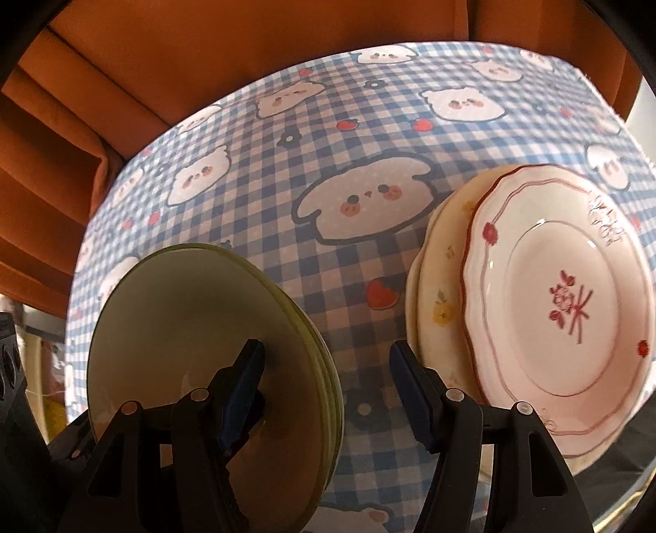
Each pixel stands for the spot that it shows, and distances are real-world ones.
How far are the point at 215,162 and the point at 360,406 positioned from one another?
1.002ft

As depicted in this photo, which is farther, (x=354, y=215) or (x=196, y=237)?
(x=196, y=237)

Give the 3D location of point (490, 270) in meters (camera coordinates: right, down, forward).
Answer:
(0.083, -0.005, 0.108)

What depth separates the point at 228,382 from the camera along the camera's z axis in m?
0.082

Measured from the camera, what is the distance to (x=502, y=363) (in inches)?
3.75

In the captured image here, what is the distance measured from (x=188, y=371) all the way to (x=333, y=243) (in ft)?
0.442

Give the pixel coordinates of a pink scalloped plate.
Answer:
(562, 303)

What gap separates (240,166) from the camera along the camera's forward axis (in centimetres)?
25.0

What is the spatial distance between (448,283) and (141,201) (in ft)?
1.351

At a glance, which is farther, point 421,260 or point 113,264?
point 113,264

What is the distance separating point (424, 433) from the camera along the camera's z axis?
69mm

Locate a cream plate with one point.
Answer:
(438, 295)

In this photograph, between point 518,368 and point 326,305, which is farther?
point 326,305

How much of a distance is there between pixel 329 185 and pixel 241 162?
0.396 feet

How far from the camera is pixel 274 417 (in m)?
0.111

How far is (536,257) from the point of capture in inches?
4.61

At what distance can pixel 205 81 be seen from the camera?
0.300 m

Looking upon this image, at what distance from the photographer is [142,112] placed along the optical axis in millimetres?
296

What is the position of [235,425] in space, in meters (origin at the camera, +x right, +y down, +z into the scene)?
(-0.031, 0.050, 0.073)
